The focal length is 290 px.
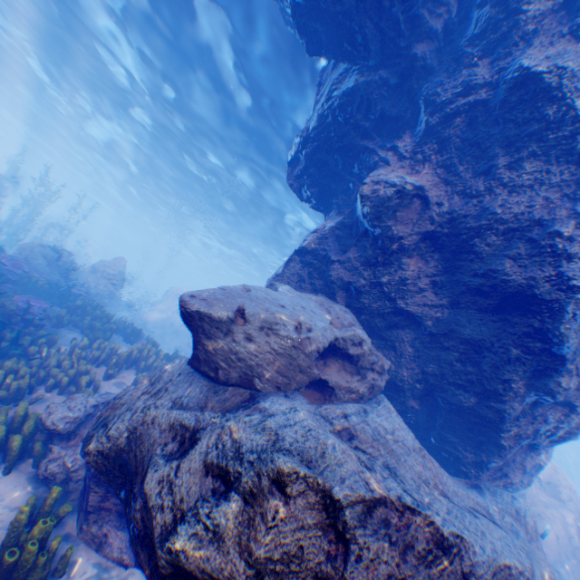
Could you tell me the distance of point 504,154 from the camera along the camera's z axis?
16.7 ft

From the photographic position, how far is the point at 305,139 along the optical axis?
732cm

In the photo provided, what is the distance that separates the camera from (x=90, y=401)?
556 cm

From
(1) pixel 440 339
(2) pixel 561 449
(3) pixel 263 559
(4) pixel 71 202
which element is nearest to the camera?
(3) pixel 263 559

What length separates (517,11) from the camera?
4742 millimetres

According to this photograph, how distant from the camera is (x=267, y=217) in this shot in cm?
2206

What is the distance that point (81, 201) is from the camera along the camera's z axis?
25.8 metres

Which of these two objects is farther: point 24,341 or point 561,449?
point 561,449

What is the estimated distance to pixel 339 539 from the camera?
247 centimetres

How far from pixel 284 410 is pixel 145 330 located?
804 inches

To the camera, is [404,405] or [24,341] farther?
[24,341]

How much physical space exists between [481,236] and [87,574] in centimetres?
787

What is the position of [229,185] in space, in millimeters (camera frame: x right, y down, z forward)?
(-4257, -7394, 20484)

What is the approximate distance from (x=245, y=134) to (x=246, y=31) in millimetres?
5018

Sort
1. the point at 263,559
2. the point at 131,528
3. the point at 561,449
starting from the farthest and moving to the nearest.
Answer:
1. the point at 561,449
2. the point at 131,528
3. the point at 263,559

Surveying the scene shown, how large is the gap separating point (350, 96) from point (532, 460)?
8.96m

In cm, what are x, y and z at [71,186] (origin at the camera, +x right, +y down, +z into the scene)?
(-3908, -1853, 5178)

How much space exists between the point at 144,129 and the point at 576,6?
21457 mm

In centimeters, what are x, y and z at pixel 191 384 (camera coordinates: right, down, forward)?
(-147, 141, 432)

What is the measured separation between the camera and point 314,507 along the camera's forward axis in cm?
251

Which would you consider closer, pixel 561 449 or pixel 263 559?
pixel 263 559

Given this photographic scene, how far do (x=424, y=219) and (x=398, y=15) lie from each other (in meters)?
3.59

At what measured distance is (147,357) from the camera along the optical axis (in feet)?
31.2
